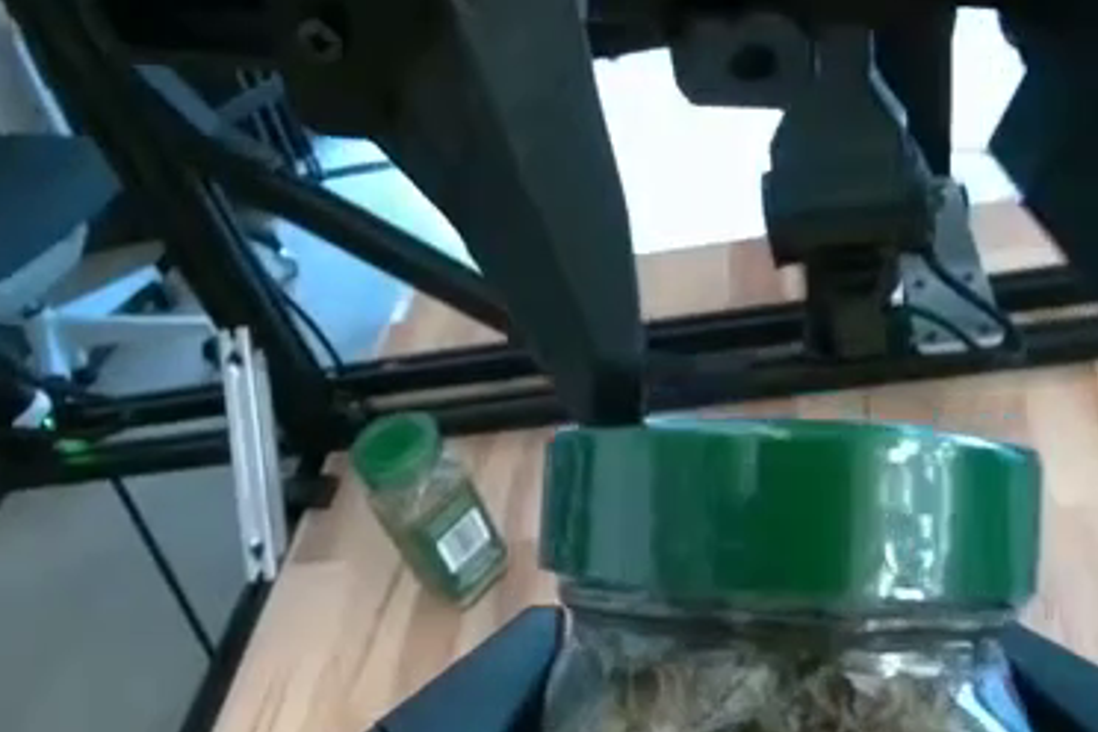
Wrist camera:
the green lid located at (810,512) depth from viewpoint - 69 millimetres
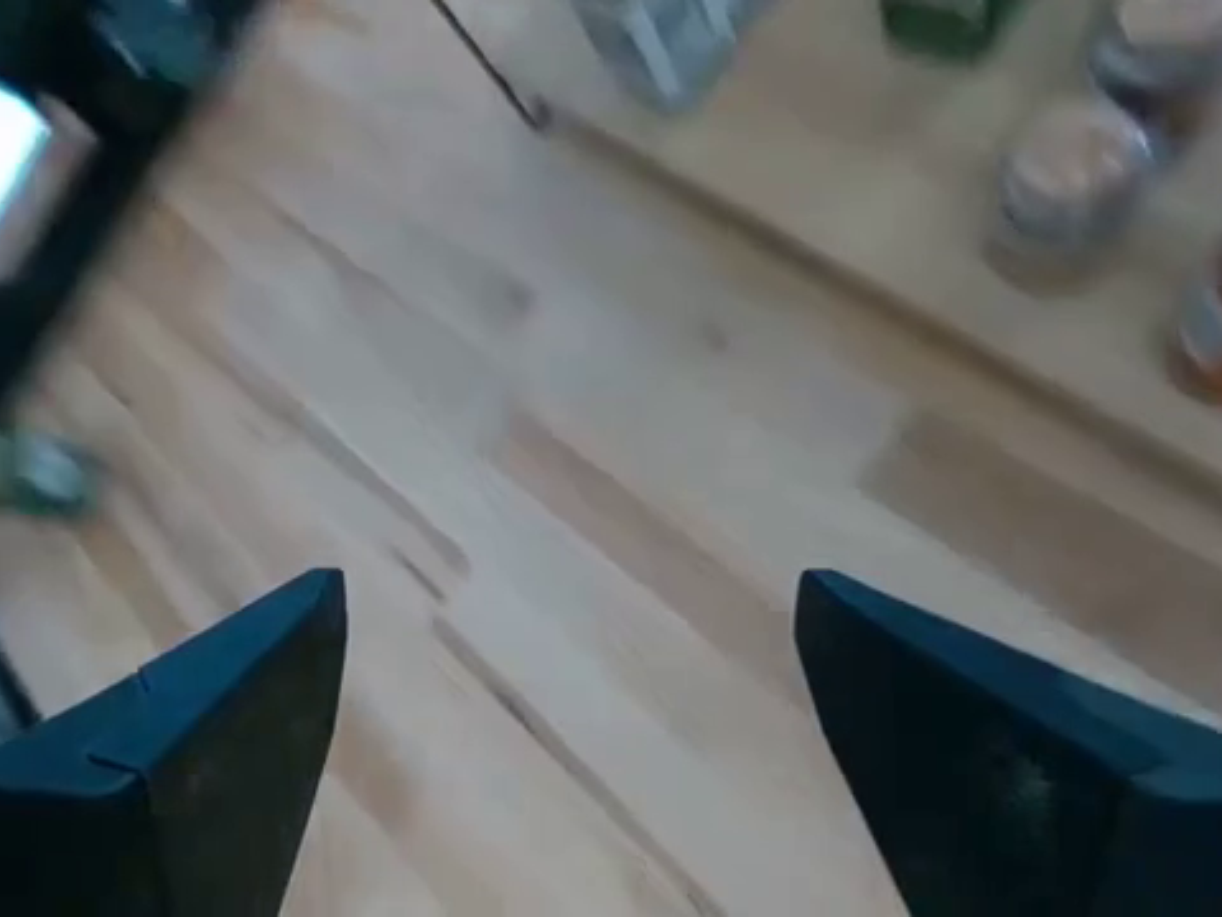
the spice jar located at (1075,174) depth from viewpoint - 234 millimetres
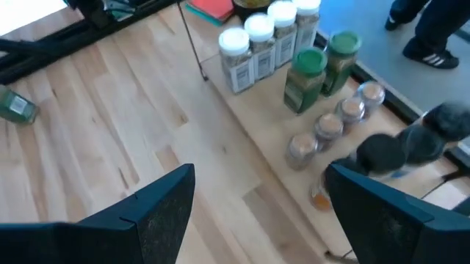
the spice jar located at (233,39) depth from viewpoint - 344 millimetres
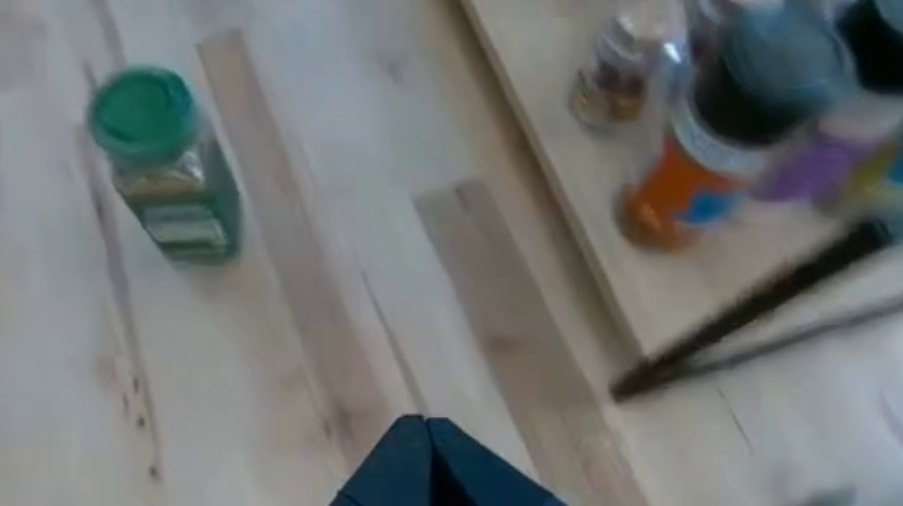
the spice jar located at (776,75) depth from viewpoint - 198 millimetres
